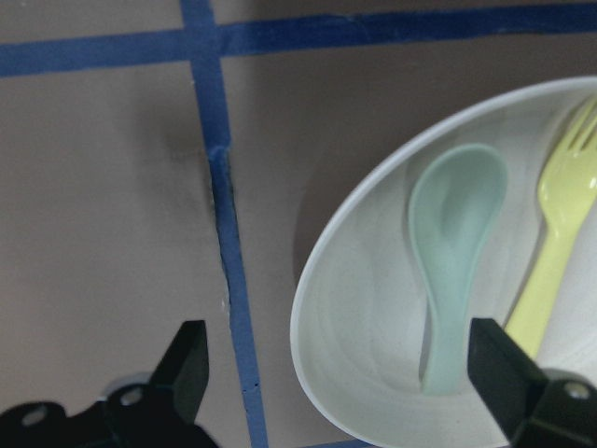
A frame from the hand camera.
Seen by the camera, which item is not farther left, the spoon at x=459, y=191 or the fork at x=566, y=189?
the fork
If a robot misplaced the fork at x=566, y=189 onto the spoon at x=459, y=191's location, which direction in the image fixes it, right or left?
right
